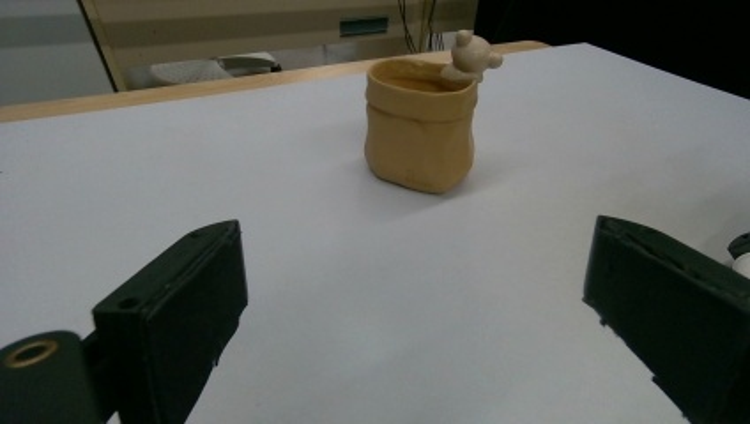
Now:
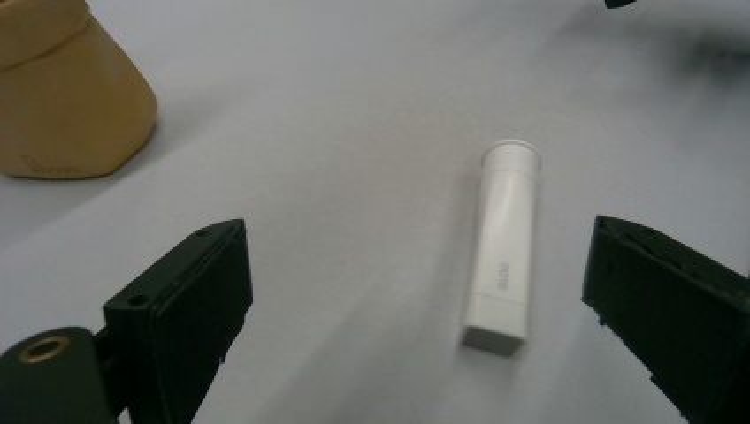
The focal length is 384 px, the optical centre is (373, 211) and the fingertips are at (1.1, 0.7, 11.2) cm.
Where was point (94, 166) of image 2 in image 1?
[440, 187]
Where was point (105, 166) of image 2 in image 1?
[444, 188]
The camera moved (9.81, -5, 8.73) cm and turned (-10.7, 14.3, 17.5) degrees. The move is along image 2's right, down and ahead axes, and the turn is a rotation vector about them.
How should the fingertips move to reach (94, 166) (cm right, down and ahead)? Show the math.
In image 1: (440, 187)
Lens distortion: small
With the camera's turn undone = (440, 187) rotated by (10.7, -14.3, -17.5) degrees = (324, 110)
Shift in x = 324 - 94 = 230 px
Pixels from centre = 324 - 373 = -49 px
Depth = (focal length * move right - pixels from centre * move ahead) / shift = (384 * 9.81 - (-49) * 8.73) / 230 = (3767.04 - (-427.77)) / 230 = 4194.81 / 230 = 18.2 cm
Right of the camera = (x - centre x) * depth / focal length = (94 - 373) * 18.2 / 384 = -13.2 cm
Down from the camera = (y - centre y) * depth / focal length = (166 - 211) * 18.2 / 384 = -2.1 cm
From the fingertips = (right, down, depth) - fingertips = (-13.2, -2.1, 18.2) - (1.1, 0.7, 11.2) = (-14.3, -2.8, 7.0) cm
Between the fingers? no
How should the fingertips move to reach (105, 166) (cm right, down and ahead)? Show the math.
In image 1: (444, 188)
Lens distortion: small
With the camera's turn undone = (444, 188) rotated by (10.7, -14.3, -17.5) degrees = (328, 110)
Shift in x = 328 - 105 = 223 px
Pixels from centre = 328 - 373 = -45 px
Depth = (focal length * move right - pixels from centre * move ahead) / shift = (384 * 9.81 - (-45) * 8.73) / 223 = (3767.04 - (-392.85)) / 223 = 4159.89 / 223 = 18.7 cm
Right of the camera = (x - centre x) * depth / focal length = (105 - 373) * 18.7 / 384 = -13.1 cm
Down from the camera = (y - centre y) * depth / focal length = (166 - 211) * 18.7 / 384 = -2.2 cm
From the fingertips = (right, down, depth) - fingertips = (-13.1, -2.2, 18.7) - (1.1, 0.7, 11.2) = (-14.2, -2.9, 7.5) cm
Between the fingers? no
